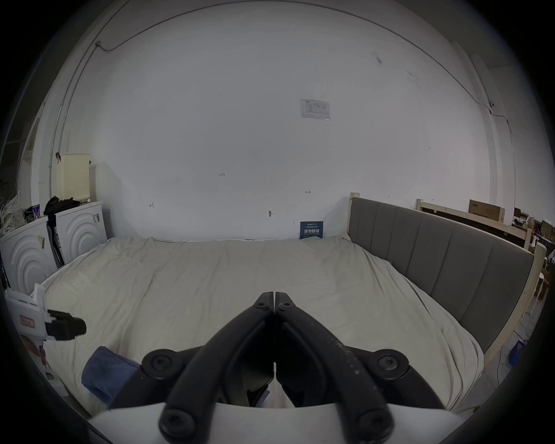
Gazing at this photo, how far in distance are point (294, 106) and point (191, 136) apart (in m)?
0.790

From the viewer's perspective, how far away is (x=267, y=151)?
3.540 ft

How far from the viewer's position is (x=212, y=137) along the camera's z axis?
3.352 feet

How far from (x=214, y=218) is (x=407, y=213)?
1182mm

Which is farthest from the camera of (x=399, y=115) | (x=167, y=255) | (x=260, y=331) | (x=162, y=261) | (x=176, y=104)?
(x=399, y=115)

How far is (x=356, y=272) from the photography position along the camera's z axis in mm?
647

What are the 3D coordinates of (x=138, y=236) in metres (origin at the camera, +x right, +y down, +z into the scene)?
(-1.260, 0.125, 1.136)

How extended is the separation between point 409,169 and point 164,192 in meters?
2.142

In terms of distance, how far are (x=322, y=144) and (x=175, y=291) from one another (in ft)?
4.078

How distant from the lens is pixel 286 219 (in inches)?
47.10

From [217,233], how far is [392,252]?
1132mm

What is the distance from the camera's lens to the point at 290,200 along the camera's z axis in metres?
1.168

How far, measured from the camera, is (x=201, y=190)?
1.105 m

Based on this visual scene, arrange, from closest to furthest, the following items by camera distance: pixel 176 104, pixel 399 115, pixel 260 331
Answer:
pixel 260 331 → pixel 176 104 → pixel 399 115

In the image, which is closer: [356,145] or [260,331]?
[260,331]

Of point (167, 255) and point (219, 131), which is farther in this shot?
point (219, 131)

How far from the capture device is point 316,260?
0.810 meters

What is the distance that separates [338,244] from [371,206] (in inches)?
12.65

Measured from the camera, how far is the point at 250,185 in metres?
1.124

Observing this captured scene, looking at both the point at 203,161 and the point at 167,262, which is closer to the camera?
the point at 167,262

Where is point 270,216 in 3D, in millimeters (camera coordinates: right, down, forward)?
(-48, -44, 1184)

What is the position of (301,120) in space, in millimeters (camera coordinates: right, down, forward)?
(176, -741, 1038)

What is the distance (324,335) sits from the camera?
0.059 m
